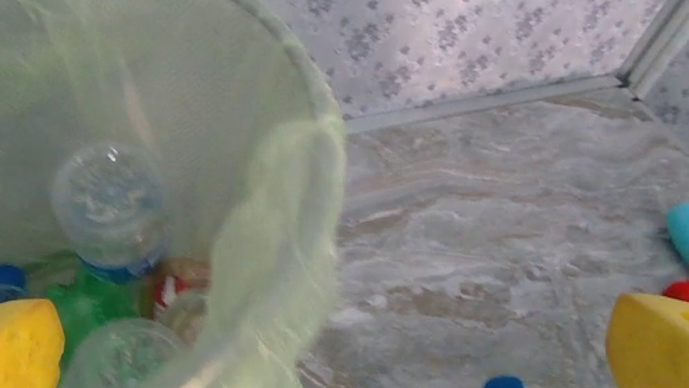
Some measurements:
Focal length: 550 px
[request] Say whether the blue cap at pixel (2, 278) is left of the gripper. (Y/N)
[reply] Y
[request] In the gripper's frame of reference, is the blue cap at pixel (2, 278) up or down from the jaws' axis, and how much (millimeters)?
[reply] 199 down
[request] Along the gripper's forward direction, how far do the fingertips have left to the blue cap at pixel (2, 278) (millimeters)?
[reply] 233
